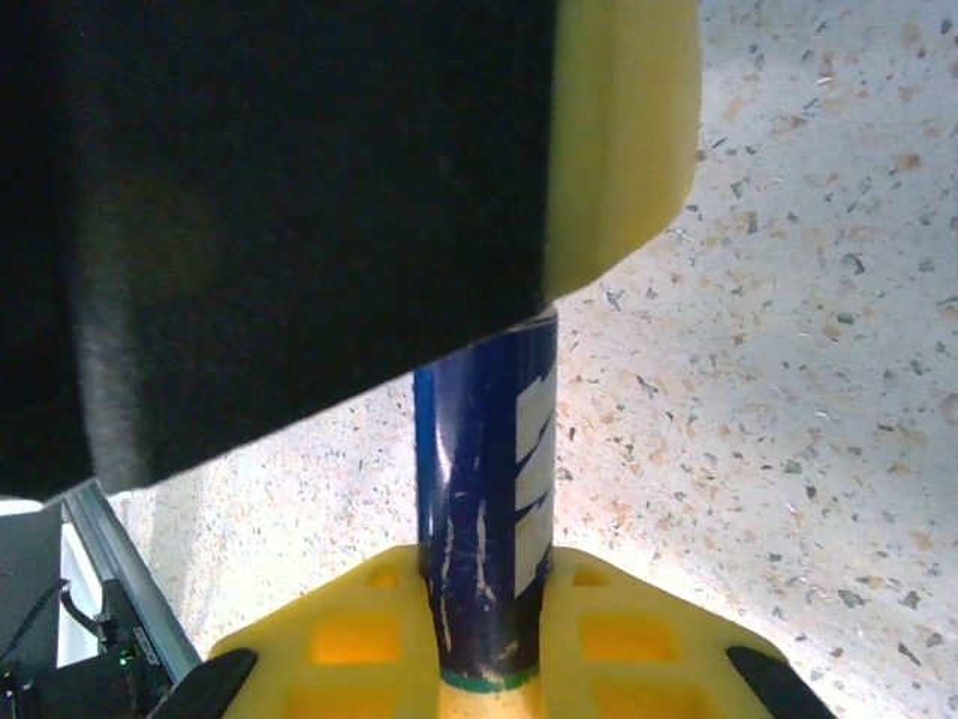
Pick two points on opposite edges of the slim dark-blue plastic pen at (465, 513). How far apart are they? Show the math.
Physical size ≈ 1.7 cm
Edges: (417, 512), (553, 515)
Size in pixels = √((553 - 417)² + (515 - 512)²) = 136 px
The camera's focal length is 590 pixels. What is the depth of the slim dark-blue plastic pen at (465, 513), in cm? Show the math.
Depth = focal length · physical size / size in pixels = 590 · 1.7 / 136 = 7.4 cm
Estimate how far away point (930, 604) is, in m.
0.105
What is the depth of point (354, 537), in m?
0.238
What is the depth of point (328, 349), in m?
0.040
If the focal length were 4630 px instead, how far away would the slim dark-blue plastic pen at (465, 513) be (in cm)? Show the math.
Depth = focal length · physical size / size in pixels = 4630 · 1.7 / 136 = 57.9 cm
